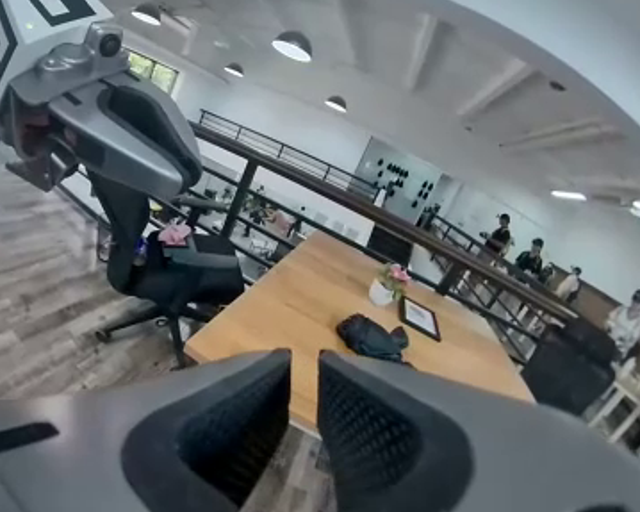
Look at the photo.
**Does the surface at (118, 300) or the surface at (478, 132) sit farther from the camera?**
the surface at (478, 132)

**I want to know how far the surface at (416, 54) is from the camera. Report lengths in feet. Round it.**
about 12 feet

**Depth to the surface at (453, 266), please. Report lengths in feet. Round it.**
about 5 feet

